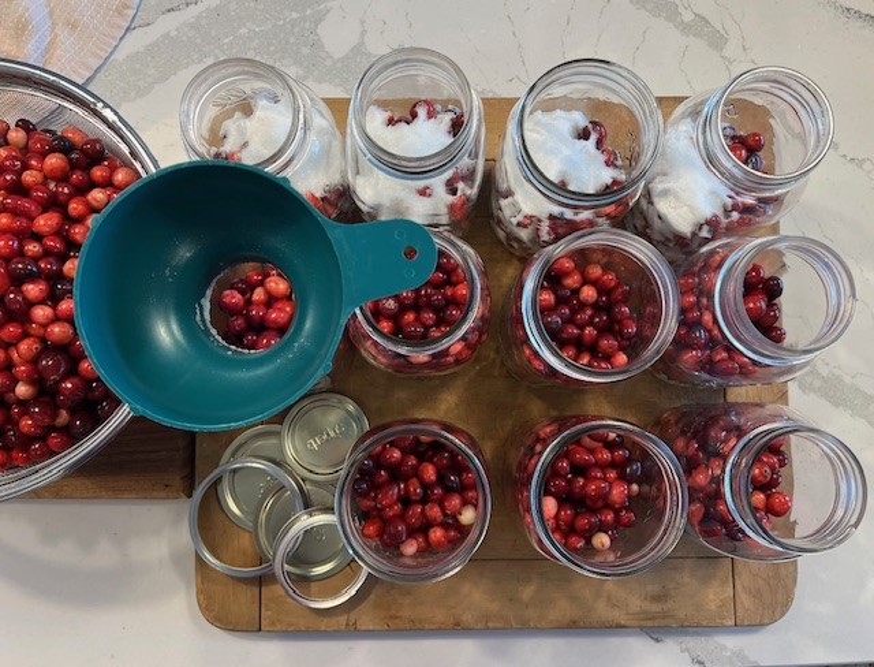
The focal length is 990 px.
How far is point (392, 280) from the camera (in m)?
0.514
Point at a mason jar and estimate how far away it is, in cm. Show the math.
Pixel: (732, 160)
Edge pixels: (645, 237), (817, 86)
Size in pixels = √((817 - 645)² + (237 - 86)²) = 229 px
Physical size ≈ 14.0 cm
Depth = focal length · physical size / size in pixels = 990 · 14.0 / 229 = 60.5 cm
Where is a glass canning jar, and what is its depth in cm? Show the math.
Pixel: (765, 480)
Edge pixels: (656, 428), (858, 524)
Size in pixels = √((858 - 656)² + (524 - 428)²) = 224 px
Physical size ≈ 13.5 cm
Depth = focal length · physical size / size in pixels = 990 · 13.5 / 224 = 59.7 cm
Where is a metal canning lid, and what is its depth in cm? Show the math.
Pixel: (200, 499)
Edge pixels: (213, 567), (246, 458)
Size in pixels = √((246 - 213)² + (567 - 458)²) = 114 px
Physical size ≈ 7.2 cm
Depth = focal length · physical size / size in pixels = 990 · 7.2 / 114 = 62.5 cm
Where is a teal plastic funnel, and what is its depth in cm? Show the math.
Pixel: (180, 274)
Edge pixels: (77, 323), (432, 241)
Size in pixels = √((432 - 77)² + (323 - 241)²) = 364 px
Physical size ≈ 19.7 cm
Depth = focal length · physical size / size in pixels = 990 · 19.7 / 364 = 53.6 cm
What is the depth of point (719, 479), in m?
0.589
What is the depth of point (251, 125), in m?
0.593
